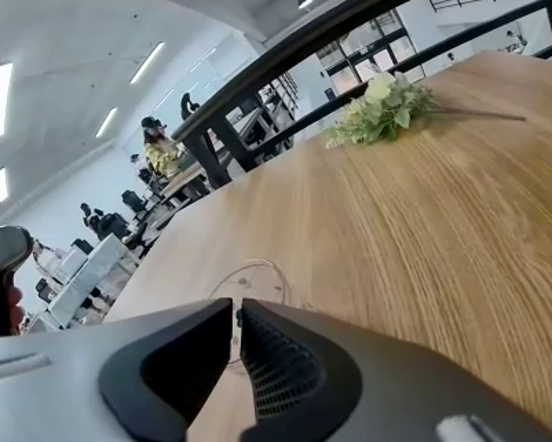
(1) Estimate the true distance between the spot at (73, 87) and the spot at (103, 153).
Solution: 98.1 inches.
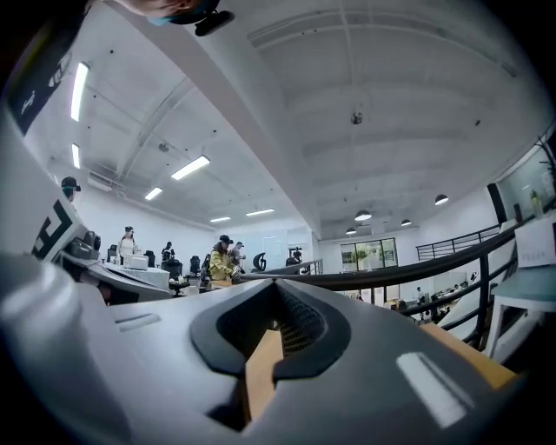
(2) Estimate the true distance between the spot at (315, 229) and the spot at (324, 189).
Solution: 60.2 inches.
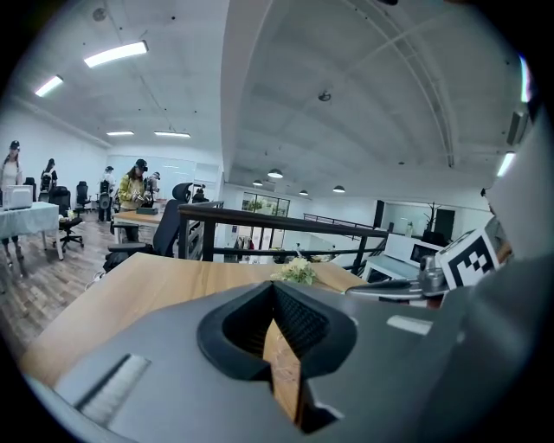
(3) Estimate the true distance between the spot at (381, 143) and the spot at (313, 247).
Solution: 258.6 inches.
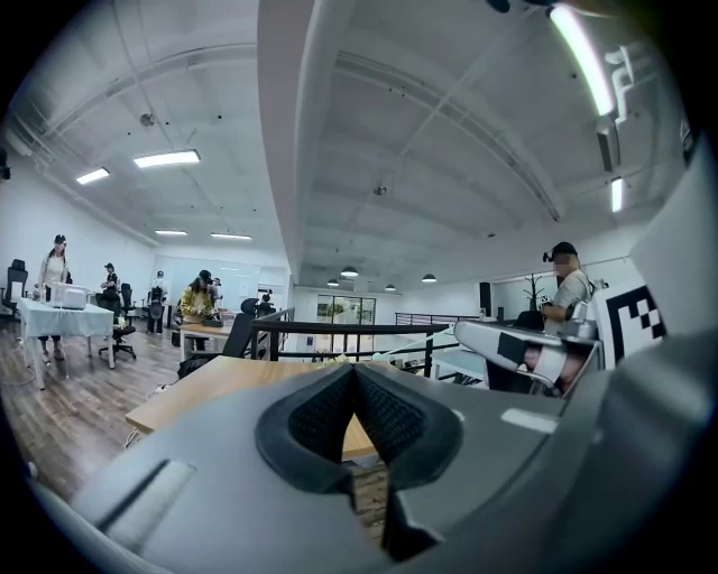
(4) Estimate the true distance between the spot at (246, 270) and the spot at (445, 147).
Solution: 244.7 inches.
